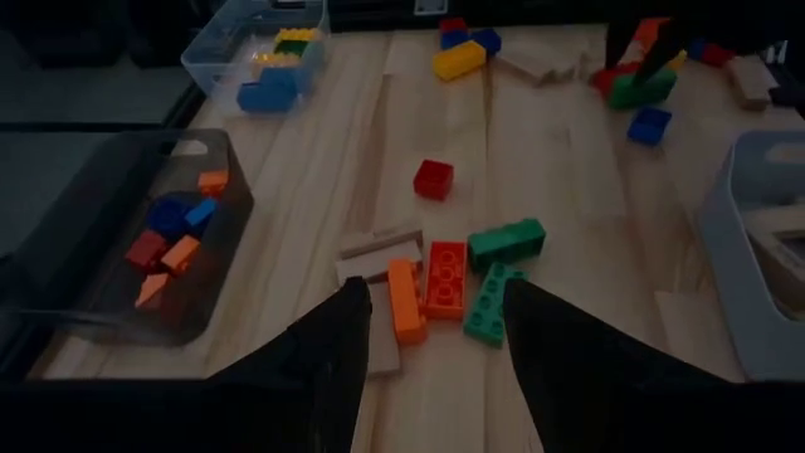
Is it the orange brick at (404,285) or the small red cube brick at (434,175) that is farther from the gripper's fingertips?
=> small red cube brick
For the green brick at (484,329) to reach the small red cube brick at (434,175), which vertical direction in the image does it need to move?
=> up
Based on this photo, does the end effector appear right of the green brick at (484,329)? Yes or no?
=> no
